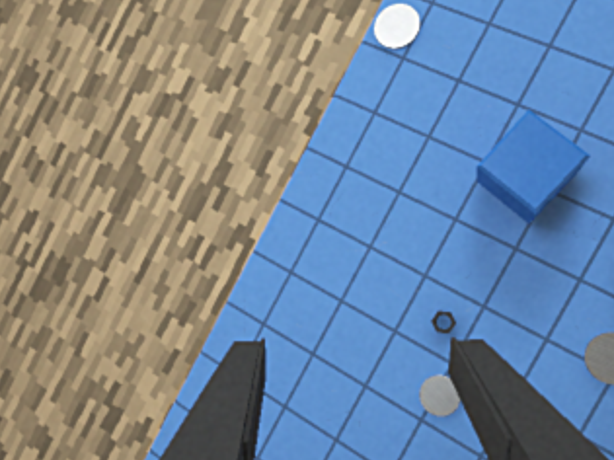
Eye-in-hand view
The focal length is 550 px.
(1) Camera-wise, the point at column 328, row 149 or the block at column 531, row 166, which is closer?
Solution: the block at column 531, row 166
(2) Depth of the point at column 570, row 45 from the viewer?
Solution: 250 millimetres
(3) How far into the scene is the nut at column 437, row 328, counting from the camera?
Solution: 245 millimetres
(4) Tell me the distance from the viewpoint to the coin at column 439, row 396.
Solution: 243 millimetres
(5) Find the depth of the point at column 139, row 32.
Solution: 1376 millimetres
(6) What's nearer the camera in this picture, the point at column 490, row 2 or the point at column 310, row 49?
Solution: the point at column 490, row 2
